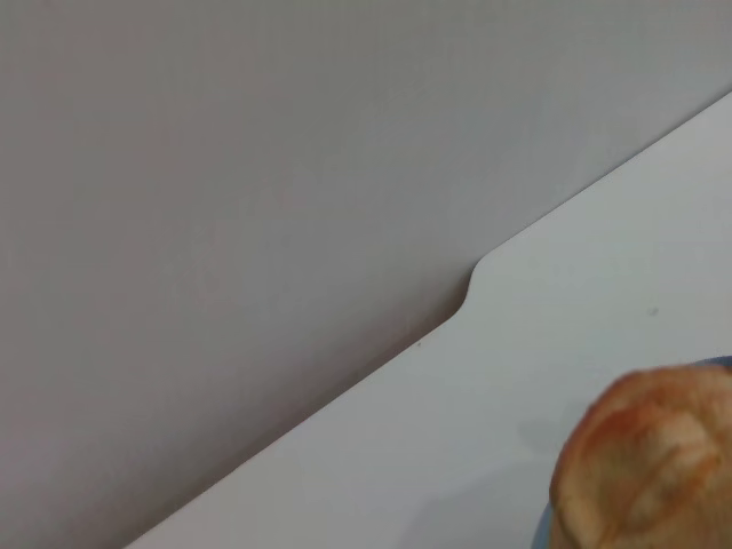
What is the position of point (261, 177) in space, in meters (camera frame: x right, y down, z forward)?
(-0.040, -0.041, 0.286)

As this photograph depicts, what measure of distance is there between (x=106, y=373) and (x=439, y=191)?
0.192 meters

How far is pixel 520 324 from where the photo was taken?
399mm

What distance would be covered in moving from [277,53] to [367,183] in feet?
0.291

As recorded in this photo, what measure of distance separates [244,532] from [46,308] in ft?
0.442

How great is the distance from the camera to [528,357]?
38.1 centimetres

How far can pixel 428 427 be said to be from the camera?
0.350 meters

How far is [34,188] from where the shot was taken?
22.5cm

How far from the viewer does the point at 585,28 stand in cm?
39.5

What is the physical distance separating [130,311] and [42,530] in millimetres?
109

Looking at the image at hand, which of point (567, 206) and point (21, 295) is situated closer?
point (21, 295)

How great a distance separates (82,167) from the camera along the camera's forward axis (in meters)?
0.232

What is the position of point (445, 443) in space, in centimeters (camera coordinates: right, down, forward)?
(4.3, 8.1, 34.2)

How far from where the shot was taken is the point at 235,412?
35.0 cm

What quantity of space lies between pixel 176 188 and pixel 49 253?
1.96 inches

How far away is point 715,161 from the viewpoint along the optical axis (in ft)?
1.682

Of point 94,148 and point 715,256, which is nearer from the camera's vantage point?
point 94,148

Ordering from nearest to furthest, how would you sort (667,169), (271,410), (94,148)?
(94,148) < (271,410) < (667,169)

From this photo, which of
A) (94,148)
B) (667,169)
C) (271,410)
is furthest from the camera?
(667,169)

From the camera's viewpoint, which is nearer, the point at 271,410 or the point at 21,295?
the point at 21,295

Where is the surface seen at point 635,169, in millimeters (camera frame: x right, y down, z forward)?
(200, -78, 507)

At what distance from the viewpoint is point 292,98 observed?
0.907 ft

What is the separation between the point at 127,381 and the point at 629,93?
0.369m
